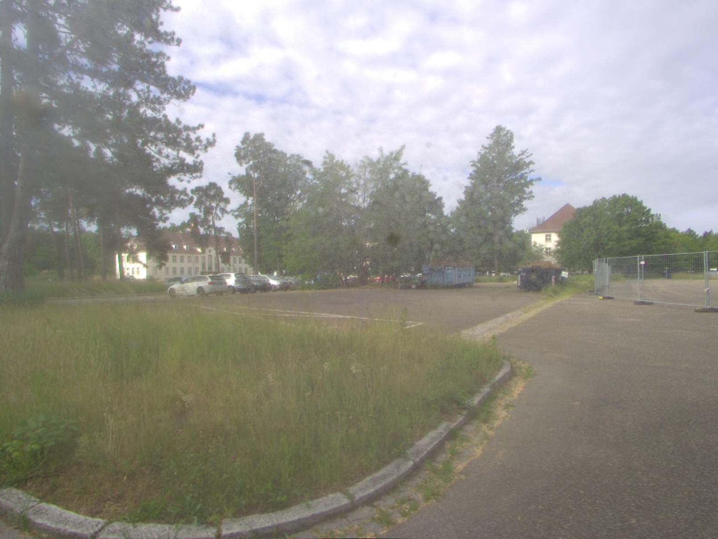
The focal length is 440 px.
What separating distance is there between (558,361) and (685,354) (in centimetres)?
251

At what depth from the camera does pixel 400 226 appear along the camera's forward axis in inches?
1204

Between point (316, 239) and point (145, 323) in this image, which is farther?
point (316, 239)

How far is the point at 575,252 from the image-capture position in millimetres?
68764

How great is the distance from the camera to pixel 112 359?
19.2 feet

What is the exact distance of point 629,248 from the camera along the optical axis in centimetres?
8007

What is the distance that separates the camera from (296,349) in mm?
5926

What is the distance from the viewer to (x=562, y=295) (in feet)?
85.3

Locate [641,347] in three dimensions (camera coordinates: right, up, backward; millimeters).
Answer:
(5524, -1475, -8623)

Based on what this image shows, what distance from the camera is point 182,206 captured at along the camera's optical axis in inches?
892

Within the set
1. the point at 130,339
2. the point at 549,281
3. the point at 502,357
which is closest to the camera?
the point at 130,339

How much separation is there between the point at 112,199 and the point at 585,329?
20.2 meters

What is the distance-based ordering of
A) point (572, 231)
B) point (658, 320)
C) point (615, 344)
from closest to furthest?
point (615, 344) < point (658, 320) < point (572, 231)

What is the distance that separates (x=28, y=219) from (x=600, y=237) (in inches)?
2867

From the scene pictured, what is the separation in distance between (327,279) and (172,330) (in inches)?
1247

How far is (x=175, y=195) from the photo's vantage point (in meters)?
18.2

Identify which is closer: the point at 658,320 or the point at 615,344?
the point at 615,344

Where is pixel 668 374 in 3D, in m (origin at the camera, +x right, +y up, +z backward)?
(4.52, -1.47, -6.42)

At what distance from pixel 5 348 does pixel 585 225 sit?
7643cm

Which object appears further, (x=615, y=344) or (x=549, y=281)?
(x=549, y=281)

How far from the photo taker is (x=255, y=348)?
6076 mm

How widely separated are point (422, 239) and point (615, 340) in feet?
80.8

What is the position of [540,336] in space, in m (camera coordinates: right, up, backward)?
(4.27, -1.50, -10.34)
